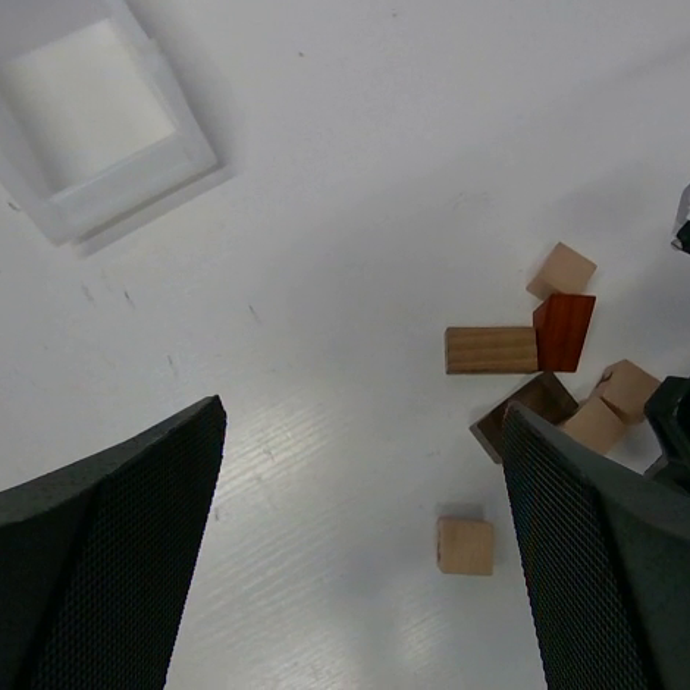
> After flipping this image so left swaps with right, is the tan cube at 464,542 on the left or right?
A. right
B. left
B
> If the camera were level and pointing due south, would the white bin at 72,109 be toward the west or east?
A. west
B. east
B
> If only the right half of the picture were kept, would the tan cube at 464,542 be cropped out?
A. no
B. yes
A
